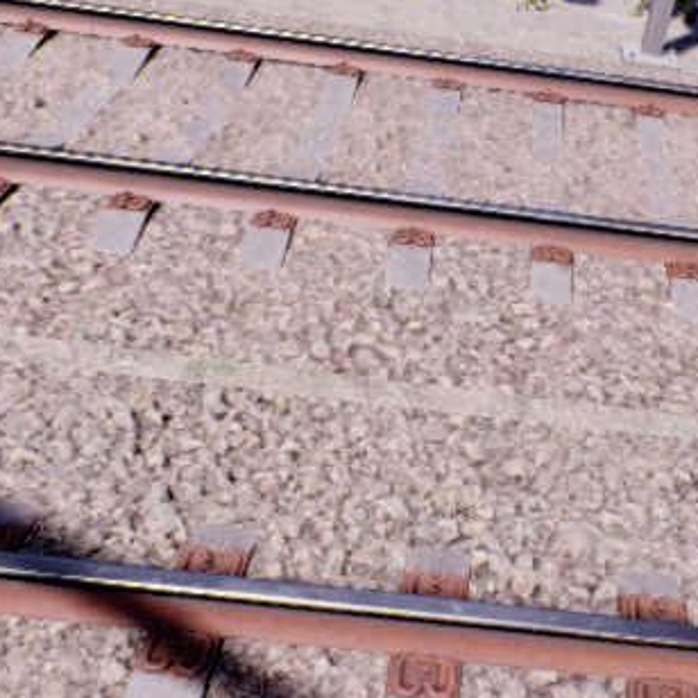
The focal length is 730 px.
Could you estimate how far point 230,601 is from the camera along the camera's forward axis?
2.37 m

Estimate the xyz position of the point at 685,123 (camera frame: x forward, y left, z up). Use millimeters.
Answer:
(5320, -2633, 1770)

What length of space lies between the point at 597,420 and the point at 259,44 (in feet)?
13.4

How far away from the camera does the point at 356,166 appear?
479 cm

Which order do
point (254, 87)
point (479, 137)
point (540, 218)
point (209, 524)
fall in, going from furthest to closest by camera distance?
point (254, 87)
point (479, 137)
point (540, 218)
point (209, 524)

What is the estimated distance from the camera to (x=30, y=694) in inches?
94.5

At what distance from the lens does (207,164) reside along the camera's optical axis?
4761mm

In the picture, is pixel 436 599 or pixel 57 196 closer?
pixel 436 599

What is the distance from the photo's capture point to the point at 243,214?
4352 mm

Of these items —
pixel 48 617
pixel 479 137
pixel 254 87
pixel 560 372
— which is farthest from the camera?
pixel 254 87

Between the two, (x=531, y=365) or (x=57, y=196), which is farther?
(x=57, y=196)

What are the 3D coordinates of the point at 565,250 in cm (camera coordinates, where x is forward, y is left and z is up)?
(394, -123, 56)

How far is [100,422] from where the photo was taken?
3307 millimetres

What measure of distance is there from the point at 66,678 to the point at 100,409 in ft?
4.05

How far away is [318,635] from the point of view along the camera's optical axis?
2397 mm

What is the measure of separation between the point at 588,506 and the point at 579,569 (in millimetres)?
340

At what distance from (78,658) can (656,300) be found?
309 cm

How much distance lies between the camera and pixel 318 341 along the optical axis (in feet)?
12.1

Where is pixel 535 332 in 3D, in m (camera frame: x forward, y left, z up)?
(3.67, -0.99, 0.09)

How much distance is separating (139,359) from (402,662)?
2.06 metres

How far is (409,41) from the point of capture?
657 cm

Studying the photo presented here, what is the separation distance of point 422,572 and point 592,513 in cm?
78

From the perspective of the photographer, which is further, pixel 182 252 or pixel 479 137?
pixel 479 137
